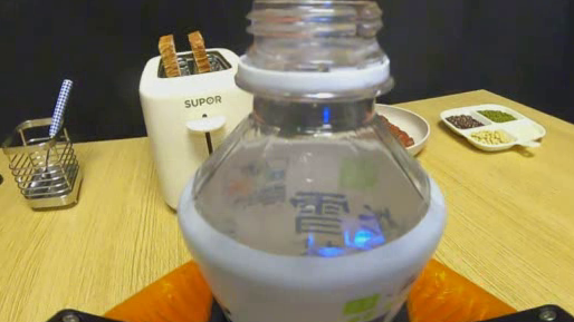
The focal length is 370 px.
> Depth to the plate at (x=405, y=123), please.
0.55 m.
> What's the distance from my viewpoint to the spot at pixel (x=50, y=269)?
0.29 m.
> Find which of the spot at pixel (x=432, y=274) and the white toaster at (x=185, y=126) lies farther from the camera.
The white toaster at (x=185, y=126).
> how far away is the spot at pixel (x=481, y=70) from the camera in this shot
0.77 m.
